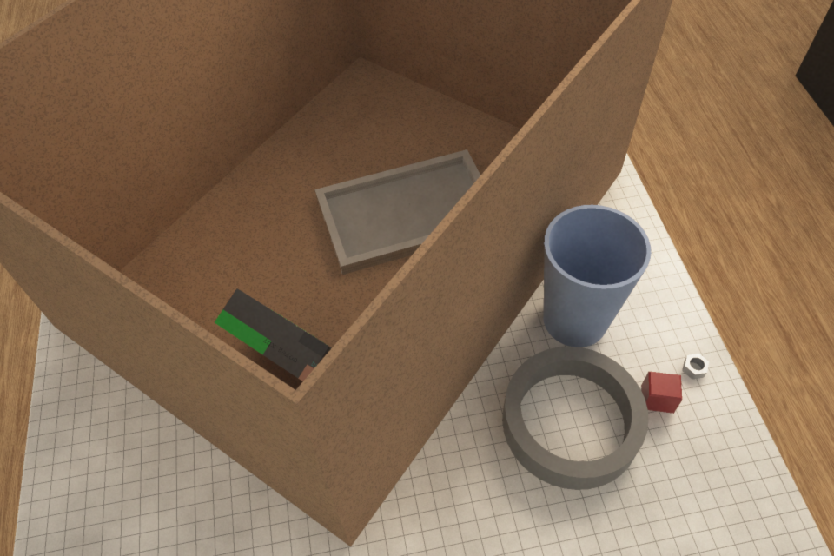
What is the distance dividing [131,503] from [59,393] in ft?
0.363

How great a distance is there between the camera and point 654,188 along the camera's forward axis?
1532 millimetres

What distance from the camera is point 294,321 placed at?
1.873 feet

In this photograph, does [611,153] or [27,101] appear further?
[611,153]

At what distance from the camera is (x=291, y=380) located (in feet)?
1.777

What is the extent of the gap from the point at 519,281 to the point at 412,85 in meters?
0.293

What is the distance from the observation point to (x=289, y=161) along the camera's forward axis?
2.201 feet

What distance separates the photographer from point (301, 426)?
31.7 centimetres

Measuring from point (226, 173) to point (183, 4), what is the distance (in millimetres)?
168

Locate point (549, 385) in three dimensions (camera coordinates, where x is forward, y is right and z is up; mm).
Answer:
(538, 98, -80)

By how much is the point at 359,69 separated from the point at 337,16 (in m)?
0.066

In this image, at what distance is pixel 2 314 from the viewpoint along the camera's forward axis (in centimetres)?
139.0

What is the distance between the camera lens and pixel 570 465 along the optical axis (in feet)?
1.568

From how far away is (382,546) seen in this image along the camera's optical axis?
474 mm

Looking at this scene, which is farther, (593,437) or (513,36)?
(513,36)

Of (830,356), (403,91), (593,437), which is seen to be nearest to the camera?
(593,437)

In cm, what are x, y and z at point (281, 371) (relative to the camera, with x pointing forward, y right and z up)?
(54.6, -10.3, -7.1)
